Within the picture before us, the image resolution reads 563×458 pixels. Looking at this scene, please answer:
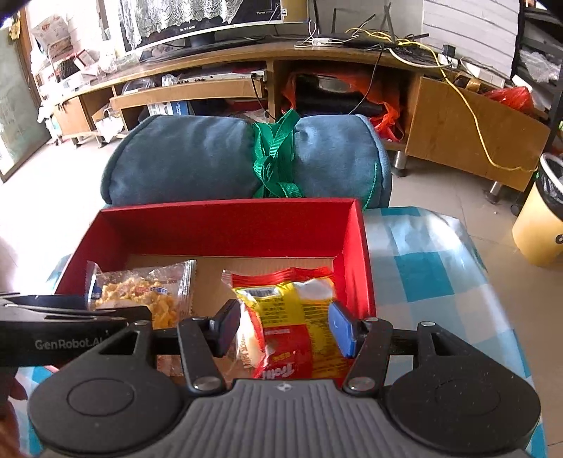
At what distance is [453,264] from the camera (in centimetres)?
23.8

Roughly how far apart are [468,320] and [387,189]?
0.17m

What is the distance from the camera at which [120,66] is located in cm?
86.6

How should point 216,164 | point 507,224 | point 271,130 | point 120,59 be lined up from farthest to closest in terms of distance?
point 120,59 → point 507,224 → point 271,130 → point 216,164

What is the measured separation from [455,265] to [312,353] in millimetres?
192

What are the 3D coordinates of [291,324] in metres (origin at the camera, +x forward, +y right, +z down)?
(0.156, 0.004, 0.048)

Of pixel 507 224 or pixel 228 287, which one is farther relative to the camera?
pixel 507 224

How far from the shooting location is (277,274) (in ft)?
0.61

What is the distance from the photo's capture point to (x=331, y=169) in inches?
11.31

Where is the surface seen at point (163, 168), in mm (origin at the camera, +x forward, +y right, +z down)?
(261, -133, -84)

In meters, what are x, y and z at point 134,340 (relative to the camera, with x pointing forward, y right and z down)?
(0.075, -0.051, 0.032)

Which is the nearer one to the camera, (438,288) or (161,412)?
(161,412)

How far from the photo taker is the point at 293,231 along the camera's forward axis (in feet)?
0.80

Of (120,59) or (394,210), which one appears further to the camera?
(120,59)

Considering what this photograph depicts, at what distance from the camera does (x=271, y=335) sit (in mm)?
148

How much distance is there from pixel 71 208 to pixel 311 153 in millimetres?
1072

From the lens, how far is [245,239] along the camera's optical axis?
10.07 inches

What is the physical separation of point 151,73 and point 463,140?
0.95 meters

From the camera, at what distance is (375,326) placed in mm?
90

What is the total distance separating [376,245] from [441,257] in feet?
0.25

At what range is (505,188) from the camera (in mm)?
687

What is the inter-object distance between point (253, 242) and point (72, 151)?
70.22 inches

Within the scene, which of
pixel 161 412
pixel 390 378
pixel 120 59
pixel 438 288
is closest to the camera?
pixel 161 412
